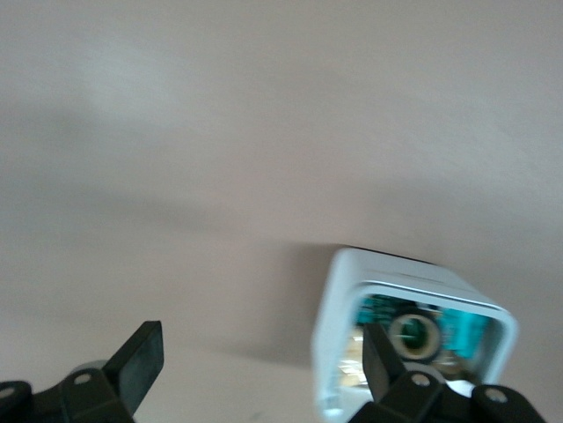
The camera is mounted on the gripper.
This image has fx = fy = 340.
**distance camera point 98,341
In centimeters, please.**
Looks like 44.0 centimeters.

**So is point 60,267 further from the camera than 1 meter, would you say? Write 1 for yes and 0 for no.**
0

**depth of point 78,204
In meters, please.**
Roughly 0.400 meters.

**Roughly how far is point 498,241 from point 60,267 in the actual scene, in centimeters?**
It comes to 53.1 centimeters.

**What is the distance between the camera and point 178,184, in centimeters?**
The depth is 39.3 centimeters.

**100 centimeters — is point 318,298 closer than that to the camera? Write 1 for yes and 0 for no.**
1

